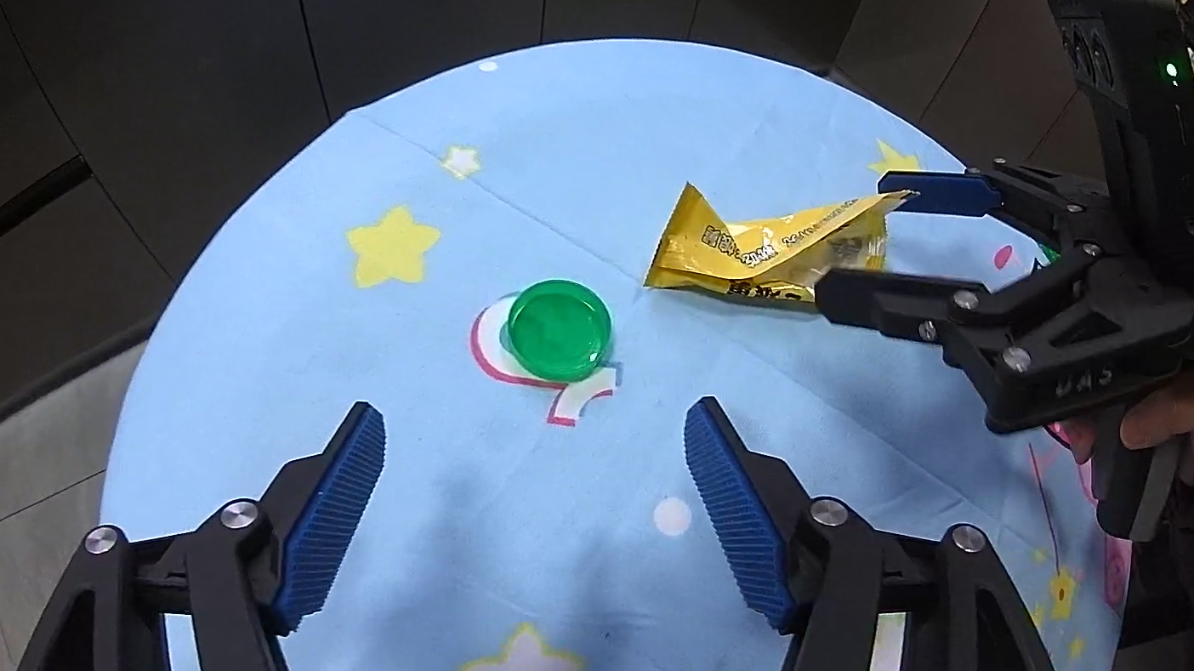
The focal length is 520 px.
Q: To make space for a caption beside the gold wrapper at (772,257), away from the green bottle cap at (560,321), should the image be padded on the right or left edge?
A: right
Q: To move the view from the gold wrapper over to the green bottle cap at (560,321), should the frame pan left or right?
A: left
